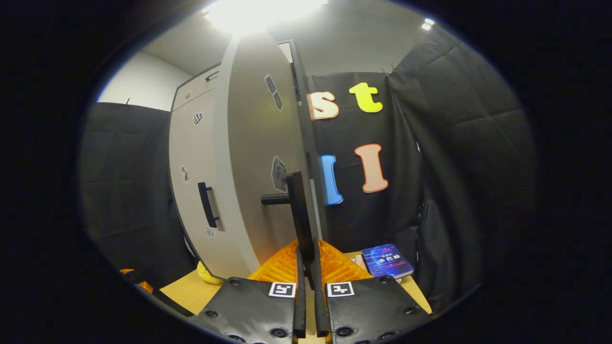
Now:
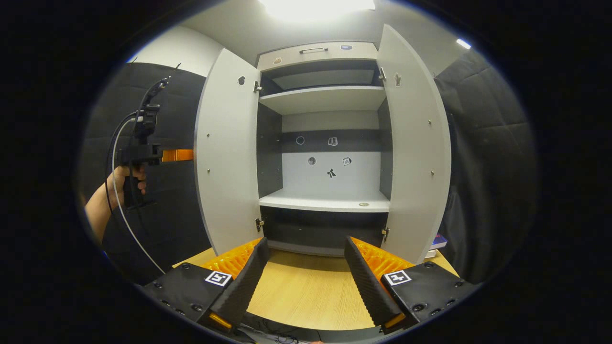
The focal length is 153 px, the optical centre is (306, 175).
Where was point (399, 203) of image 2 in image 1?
hidden
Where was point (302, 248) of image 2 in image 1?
hidden
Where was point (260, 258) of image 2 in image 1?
on the gripper
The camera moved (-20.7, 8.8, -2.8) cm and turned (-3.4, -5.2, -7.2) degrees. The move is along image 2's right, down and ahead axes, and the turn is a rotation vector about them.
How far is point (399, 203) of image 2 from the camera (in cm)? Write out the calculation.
In image 1: hidden, so can't triangulate
Depth ≈ 33.2 cm
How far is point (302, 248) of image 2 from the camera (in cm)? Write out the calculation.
In image 1: hidden, so can't triangulate
Depth ≈ 54.1 cm
